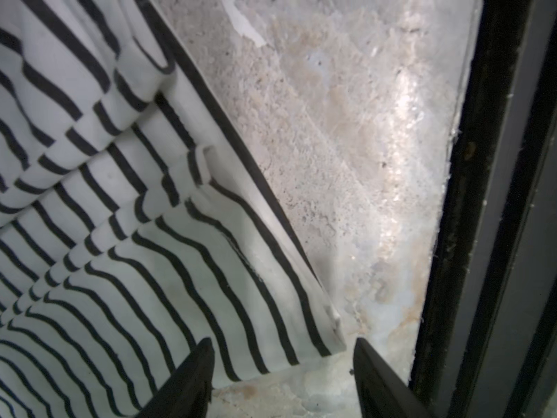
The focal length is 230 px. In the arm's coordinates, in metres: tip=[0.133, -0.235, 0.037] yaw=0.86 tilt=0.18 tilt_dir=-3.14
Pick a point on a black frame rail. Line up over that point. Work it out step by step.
Black frame rail: at (497, 217)
Where the gripper would land: (291, 295)
Error right in the picture ≈ 0.088 m
Error up in the picture ≈ 0.043 m
Picture right, in the arm's axes = (cos(yaw), sin(yaw)) = (cos(0.86), sin(0.86)) = (0.652, 0.758)
Picture up, in the arm's axes = (-sin(yaw), cos(yaw)) = (-0.758, 0.652)
Move = error right × picture right + error up × picture up = 0.088 × (0.652, 0.758) + 0.043 × (-0.758, 0.652) = (0.025, 0.095) m
Goal = tip + move = (0.133, -0.235) + (0.025, 0.095) = (0.158, -0.140) m
Length of the move = √(0.025² + 0.095²) = 0.098 m
Lined up before the move (within 0.02 m)? 0.098 ≥ 0.02, so no
